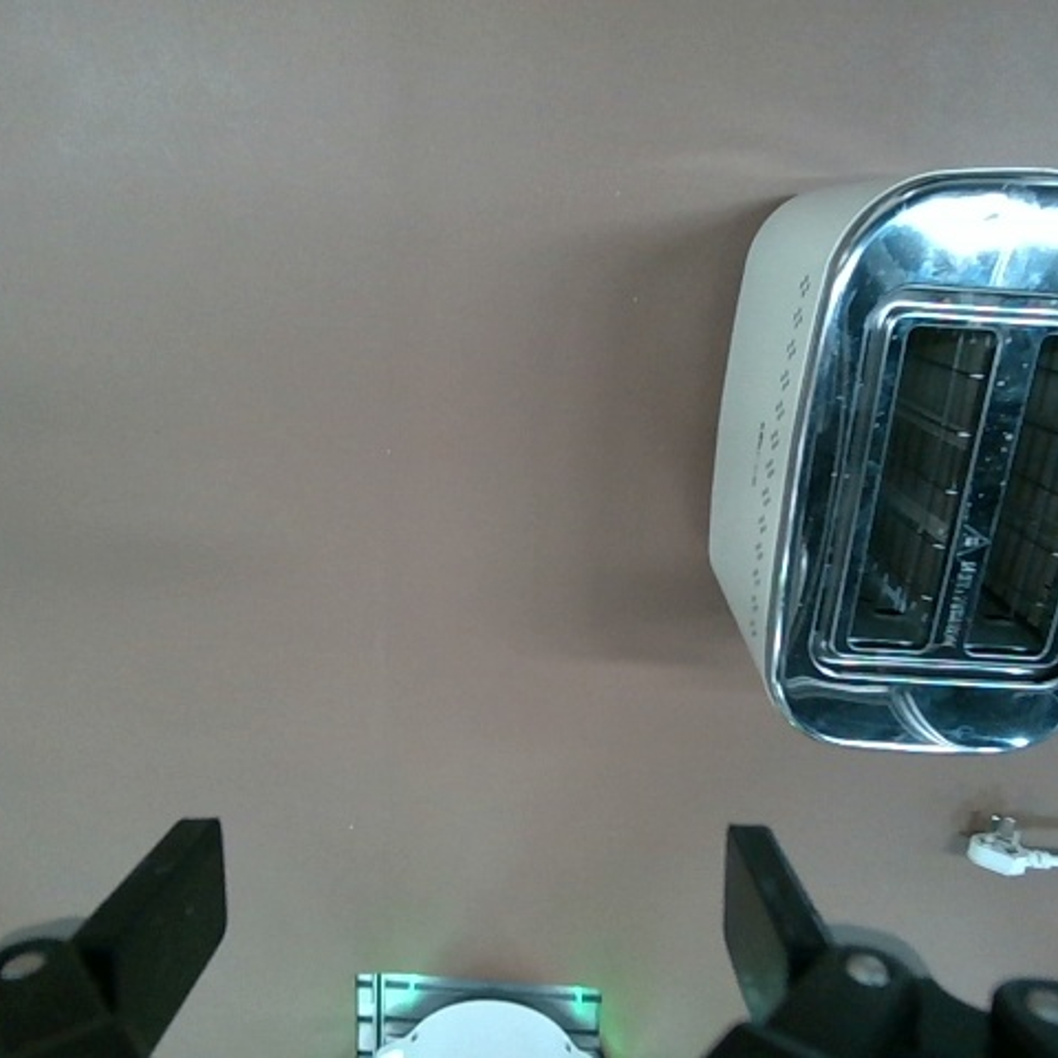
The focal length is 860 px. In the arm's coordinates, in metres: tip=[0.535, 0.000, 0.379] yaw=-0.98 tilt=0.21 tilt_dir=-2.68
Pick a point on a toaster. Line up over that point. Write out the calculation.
Toaster: pixel (966, 351)
Where the gripper would land: (530, 435)
Offset right in the image ≈ 0.180 m
Offset up in the image ≈ 0.068 m
Image right, in the arm's axes = (cos(yaw), sin(yaw)) = (cos(-0.98), sin(-0.98)) = (0.557, -0.830)
Image up, in the arm's axes = (-sin(yaw), cos(yaw)) = (0.830, 0.557)
Move = offset right * image right + offset up * image up = 0.180 * (0.557, -0.830) + 0.068 * (0.830, 0.557) = (0.157, -0.112) m
Target = tip + move = (0.535, 0.000) + (0.157, -0.112) = (0.692, -0.112) m
Length of the move = sqrt(0.157^2 + (-0.112)^2) = 0.193 m
Lined up before moving (within 0.02 m)? 0.193 >= 0.02, so no
